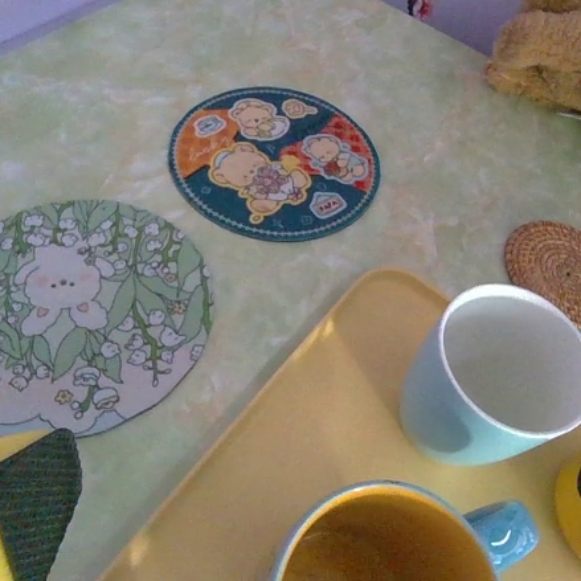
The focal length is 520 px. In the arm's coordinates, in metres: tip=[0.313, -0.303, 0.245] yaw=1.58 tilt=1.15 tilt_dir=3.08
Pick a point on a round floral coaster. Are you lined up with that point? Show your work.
Round floral coaster: at (64, 322)
Going straight down, the gripper lands at: (258, 566)
Gap right in the image ≈ -0.138 m
Gap up in the image ≈ 0.132 m
Image right, in the arm's axes = (cos(yaw), sin(yaw)) = (cos(1.58), sin(1.58)) = (-0.009, 1.000)
Image up, in the arm's axes = (-sin(yaw), cos(yaw)) = (-1.000, -0.009)
Move = gap right × image right + gap up × image up = -0.138 × (-0.009, 1.000) + 0.132 × (-1.000, -0.009) = (-0.131, -0.139) m
Goal = tip + move = (0.313, -0.303) + (-0.131, -0.139) = (0.182, -0.442) m
Length of the move = √((-0.131)² + (-0.139)²) = 0.191 m
Lined up (within 0.02 m)? 0.191 ≥ 0.02, so no
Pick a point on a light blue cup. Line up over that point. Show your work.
Light blue cup: at (504, 375)
Going straight down, the gripper lands at: (258, 566)
Gap right in the image ≈ 0.135 m
Gap up in the image ≈ 0.100 m
Image right, in the arm's axes = (cos(yaw), sin(yaw)) = (cos(1.58), sin(1.58)) = (-0.009, 1.000)
Image up, in the arm's axes = (-sin(yaw), cos(yaw)) = (-1.000, -0.009)
Move = gap right × image right + gap up × image up = 0.135 × (-0.009, 1.000) + 0.100 × (-1.000, -0.009) = (-0.101, 0.134) m
Goal = tip + move = (0.313, -0.303) + (-0.101, 0.134) = (0.212, -0.169) m
Length of the move = √((-0.101)² + 0.134²) = 0.168 m
Lined up before moving (within 0.02 m)? 0.168 ≥ 0.02, so no
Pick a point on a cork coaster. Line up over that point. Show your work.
Cork coaster: at (552, 260)
Going straight down, the gripper lands at: (258, 566)
Gap right in the image ≈ 0.226 m
Gap up in the image ≈ 0.233 m
Image right, in the arm's axes = (cos(yaw), sin(yaw)) = (cos(1.58), sin(1.58)) = (-0.009, 1.000)
Image up, in the arm's axes = (-sin(yaw), cos(yaw)) = (-1.000, -0.009)
Move = gap right × image right + gap up × image up = 0.226 × (-0.009, 1.000) + 0.233 × (-1.000, -0.009) = (-0.235, 0.224) m
Goal = tip + move = (0.313, -0.303) + (-0.235, 0.224) = (0.078, -0.079) m
Length of the move = √((-0.235)² + 0.224²) = 0.325 m
Lined up before moving (within 0.02 m)? 0.325 ≥ 0.02, so no
